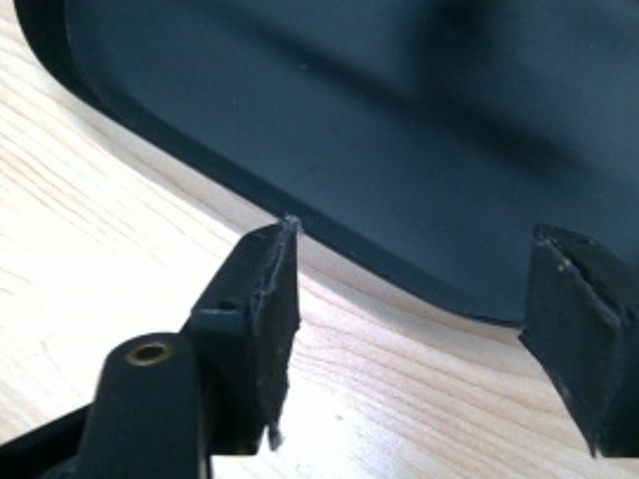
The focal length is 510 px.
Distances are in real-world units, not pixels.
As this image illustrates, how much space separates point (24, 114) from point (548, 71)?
0.226 meters

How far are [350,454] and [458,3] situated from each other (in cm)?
17.8

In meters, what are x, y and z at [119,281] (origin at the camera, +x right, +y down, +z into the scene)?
(-0.081, 0.018, 0.219)

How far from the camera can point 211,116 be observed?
219mm

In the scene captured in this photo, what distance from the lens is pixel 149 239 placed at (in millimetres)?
219

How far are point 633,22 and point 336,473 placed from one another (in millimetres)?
201

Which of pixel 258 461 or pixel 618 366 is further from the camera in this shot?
pixel 258 461

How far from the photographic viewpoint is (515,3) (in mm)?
194

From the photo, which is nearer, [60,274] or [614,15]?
[614,15]

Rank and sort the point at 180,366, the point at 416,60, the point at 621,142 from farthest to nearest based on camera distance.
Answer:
the point at 416,60 → the point at 621,142 → the point at 180,366

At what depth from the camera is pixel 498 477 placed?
0.171 meters

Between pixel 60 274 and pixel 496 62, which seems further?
pixel 60 274

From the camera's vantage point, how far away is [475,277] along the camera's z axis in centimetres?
18.3

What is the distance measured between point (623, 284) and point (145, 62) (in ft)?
0.706

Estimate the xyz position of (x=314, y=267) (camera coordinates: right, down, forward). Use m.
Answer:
(-0.001, 0.011, 0.199)

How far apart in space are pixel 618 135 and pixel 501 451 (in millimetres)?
121

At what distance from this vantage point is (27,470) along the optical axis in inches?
2.64

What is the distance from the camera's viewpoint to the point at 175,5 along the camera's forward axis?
231mm

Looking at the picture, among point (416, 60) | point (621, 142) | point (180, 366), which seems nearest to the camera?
point (180, 366)

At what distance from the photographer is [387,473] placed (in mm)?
181

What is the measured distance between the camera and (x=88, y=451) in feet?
0.183

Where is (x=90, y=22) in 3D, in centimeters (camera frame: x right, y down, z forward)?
(-10.2, -9.7, 24.1)

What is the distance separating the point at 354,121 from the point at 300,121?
0.87 inches
